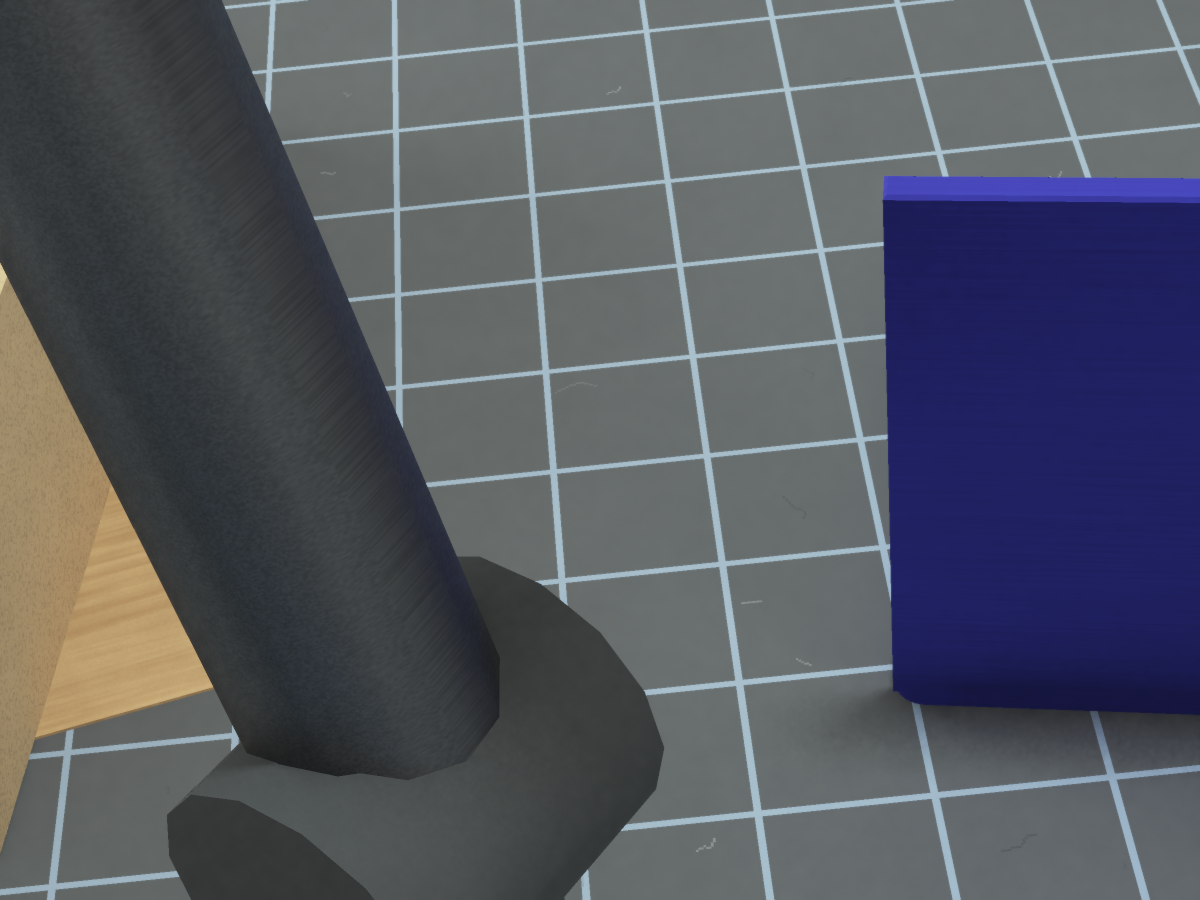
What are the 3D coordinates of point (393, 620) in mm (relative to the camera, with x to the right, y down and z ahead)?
(-39, 32, 484)

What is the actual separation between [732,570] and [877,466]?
6.8cm

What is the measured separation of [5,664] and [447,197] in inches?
11.82

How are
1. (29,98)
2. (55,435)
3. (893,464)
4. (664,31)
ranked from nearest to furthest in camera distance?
(29,98)
(893,464)
(55,435)
(664,31)

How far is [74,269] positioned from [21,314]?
1.253ft

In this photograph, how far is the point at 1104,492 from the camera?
70.2 cm

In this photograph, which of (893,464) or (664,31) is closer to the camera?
(893,464)

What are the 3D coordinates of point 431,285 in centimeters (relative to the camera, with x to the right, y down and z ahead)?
(-6.3, -6.2, 96.9)

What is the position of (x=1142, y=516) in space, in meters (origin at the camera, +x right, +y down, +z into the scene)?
(0.148, 0.018, 0.709)

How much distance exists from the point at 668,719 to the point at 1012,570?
12.6cm

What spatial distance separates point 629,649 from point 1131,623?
16.3 cm

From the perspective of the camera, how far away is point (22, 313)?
2.653ft

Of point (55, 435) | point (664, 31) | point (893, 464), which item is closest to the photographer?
point (893, 464)

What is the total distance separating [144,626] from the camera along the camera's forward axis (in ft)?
2.782

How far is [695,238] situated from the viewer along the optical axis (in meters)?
0.977

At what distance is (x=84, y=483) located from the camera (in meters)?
0.870

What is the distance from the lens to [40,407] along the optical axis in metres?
0.825

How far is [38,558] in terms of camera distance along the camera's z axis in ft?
2.694

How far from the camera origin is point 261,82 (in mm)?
1079

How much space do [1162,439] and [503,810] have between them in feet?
0.832

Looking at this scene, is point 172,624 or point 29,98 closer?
point 29,98

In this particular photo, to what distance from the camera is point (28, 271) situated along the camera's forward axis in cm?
44.3

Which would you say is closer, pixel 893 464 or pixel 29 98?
pixel 29 98
